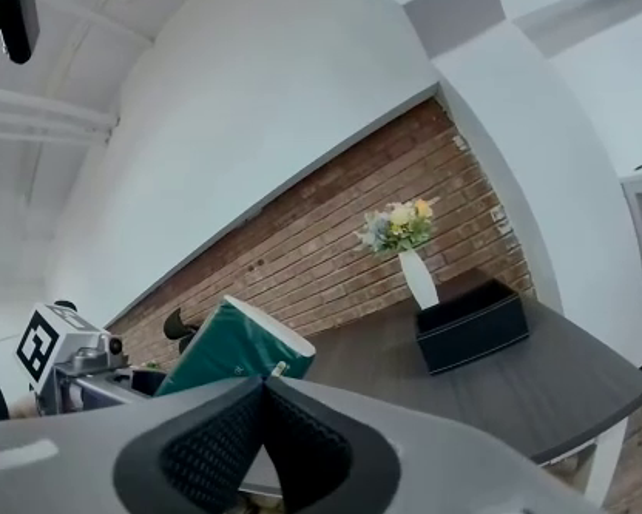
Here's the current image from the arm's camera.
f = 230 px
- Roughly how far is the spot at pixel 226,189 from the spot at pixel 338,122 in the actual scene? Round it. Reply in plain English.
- The direct distance between the spot at pixel 226,189 and the spot at pixel 338,122 works out to 58 centimeters.
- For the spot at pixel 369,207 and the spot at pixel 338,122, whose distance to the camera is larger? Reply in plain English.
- Measured from the camera, the farther of the spot at pixel 369,207 and the spot at pixel 338,122 is the spot at pixel 369,207.
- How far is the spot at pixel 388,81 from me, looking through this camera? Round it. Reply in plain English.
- As far as I can tell, the spot at pixel 388,81 is 77 centimeters from the camera.
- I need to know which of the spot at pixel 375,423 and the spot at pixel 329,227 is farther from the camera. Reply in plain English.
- In this photo, of the spot at pixel 375,423 and the spot at pixel 329,227, the more distant one is the spot at pixel 329,227.
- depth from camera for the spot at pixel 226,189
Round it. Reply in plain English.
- From the viewpoint of this photo, the spot at pixel 226,189 is 102 centimeters away.
